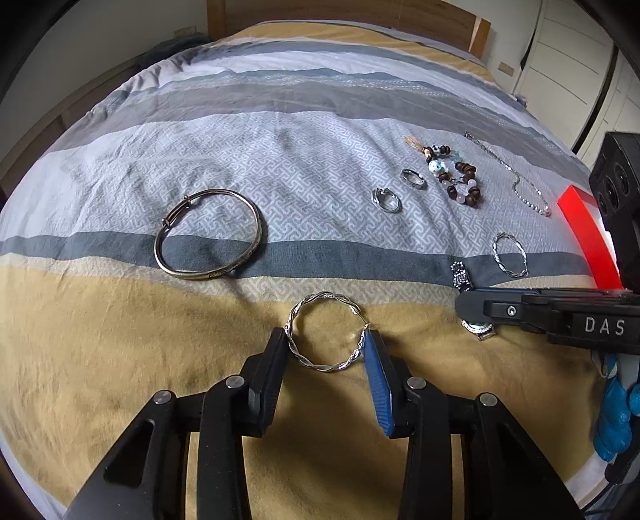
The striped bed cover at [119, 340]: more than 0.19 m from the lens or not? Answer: no
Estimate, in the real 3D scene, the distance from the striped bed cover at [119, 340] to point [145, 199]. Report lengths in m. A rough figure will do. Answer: 0.11 m
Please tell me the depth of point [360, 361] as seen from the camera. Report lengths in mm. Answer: 108 mm
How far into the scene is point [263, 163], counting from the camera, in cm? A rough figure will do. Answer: 17 cm
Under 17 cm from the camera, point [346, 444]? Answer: yes
